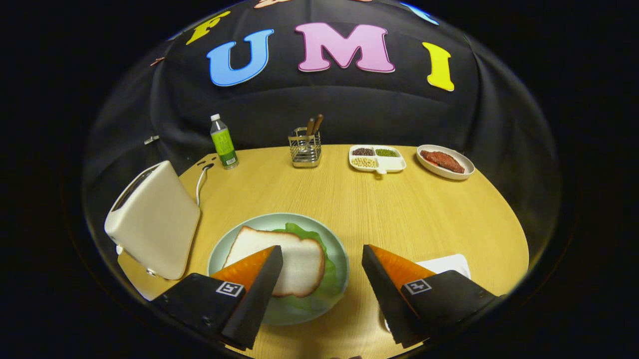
How far from the white tray at pixel (449, 262) is the point at (429, 151)? Tell me briefly. About 0.411 metres, straight-line.
Can you see whether the point at (343, 259) or the green bottle is farther from the camera? Tell me briefly. The farther one is the green bottle.
What is the distance between the camera and the point at (279, 113)? Tell me briefly. Depth: 0.544 metres.
Depth of the point at (430, 147) from the viewer? Tell me briefly. 0.458 metres.
